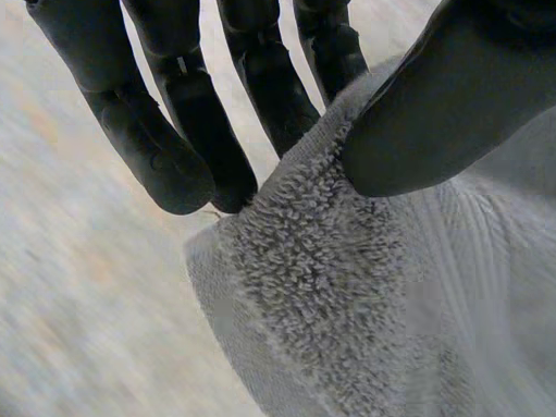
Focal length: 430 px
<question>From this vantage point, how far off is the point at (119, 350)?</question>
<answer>Estimated at 49.7 centimetres.</answer>
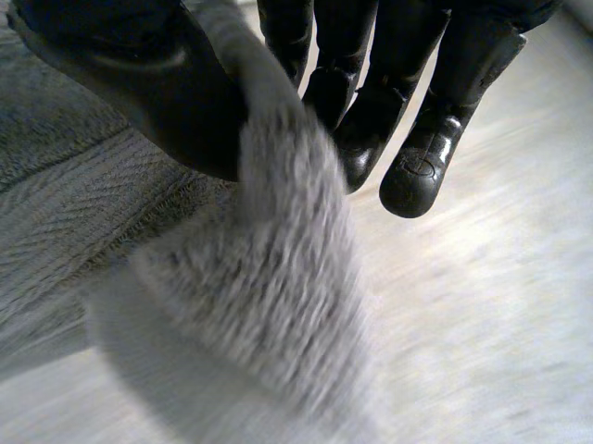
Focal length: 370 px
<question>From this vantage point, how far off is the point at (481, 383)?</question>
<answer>Estimated at 63.2 centimetres.</answer>
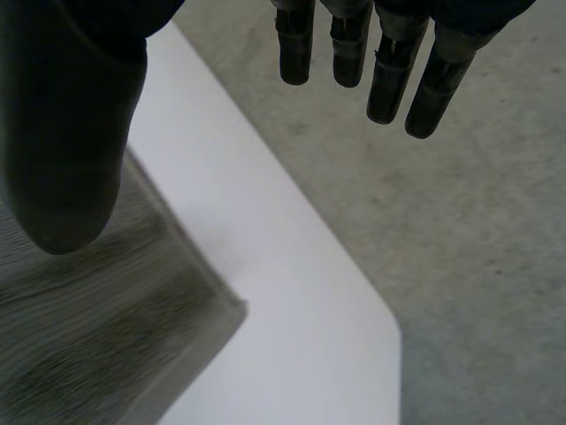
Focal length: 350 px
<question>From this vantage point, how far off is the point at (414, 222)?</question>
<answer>Estimated at 64.9 centimetres.</answer>
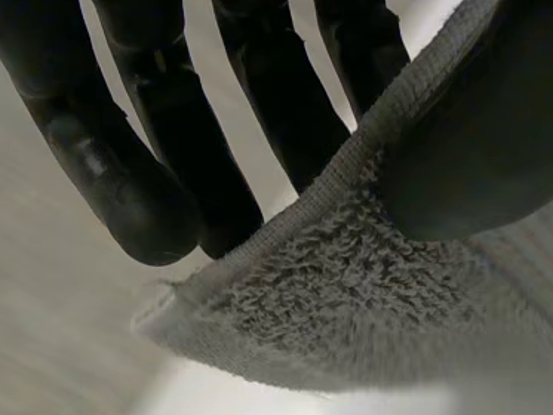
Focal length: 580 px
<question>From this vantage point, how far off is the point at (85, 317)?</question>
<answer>Estimated at 63.6 centimetres.</answer>
